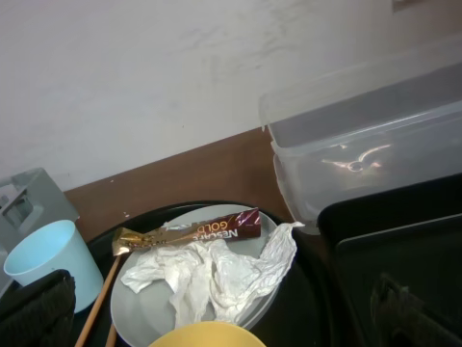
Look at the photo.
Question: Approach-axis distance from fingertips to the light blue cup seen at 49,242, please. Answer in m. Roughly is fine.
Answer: 0.21 m

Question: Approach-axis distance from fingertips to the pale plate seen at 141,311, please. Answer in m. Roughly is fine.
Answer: 0.16 m

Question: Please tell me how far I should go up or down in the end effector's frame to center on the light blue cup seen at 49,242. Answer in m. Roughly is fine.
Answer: 0.15 m down

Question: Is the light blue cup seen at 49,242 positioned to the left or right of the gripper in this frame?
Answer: Left

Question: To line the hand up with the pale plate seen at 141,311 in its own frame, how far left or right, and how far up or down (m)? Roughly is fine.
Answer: 0.08 m to the left, then 0.19 m down

